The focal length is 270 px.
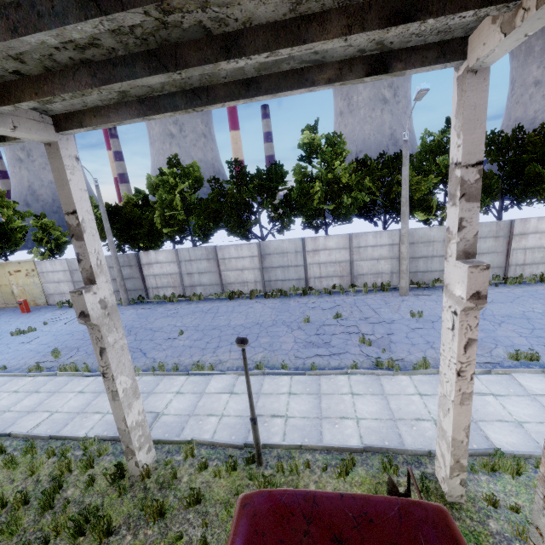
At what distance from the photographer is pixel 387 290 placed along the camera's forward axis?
55.8 feet

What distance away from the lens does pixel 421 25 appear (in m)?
2.99

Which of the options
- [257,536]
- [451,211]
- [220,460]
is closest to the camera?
[257,536]

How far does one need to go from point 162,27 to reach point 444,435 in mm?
7907

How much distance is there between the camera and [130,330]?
1550 centimetres

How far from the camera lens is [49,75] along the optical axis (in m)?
3.63

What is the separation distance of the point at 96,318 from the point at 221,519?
4.81 m

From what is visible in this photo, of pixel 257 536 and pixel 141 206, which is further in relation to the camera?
pixel 141 206

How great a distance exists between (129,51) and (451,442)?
8011 millimetres

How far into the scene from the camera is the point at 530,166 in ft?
57.5

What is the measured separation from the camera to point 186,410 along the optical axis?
8758 millimetres

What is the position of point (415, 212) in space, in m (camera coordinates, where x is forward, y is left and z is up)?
(19.70, -10.37, 4.34)

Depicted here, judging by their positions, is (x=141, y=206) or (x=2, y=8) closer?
(x=2, y=8)

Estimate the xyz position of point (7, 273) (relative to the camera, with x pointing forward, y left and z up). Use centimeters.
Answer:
(2220, 2161, -10)

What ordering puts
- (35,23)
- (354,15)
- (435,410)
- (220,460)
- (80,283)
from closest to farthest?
1. (35,23)
2. (354,15)
3. (220,460)
4. (435,410)
5. (80,283)

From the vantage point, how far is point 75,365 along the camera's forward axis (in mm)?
11672

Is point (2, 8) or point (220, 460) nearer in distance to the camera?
point (2, 8)

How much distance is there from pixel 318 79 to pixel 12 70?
4.11 meters

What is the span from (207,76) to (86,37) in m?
1.53

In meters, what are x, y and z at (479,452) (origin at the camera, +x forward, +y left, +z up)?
(6.22, -4.74, -4.11)

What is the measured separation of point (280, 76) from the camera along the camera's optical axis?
4.16m

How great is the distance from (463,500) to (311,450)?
317cm

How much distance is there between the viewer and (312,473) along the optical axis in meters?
6.29
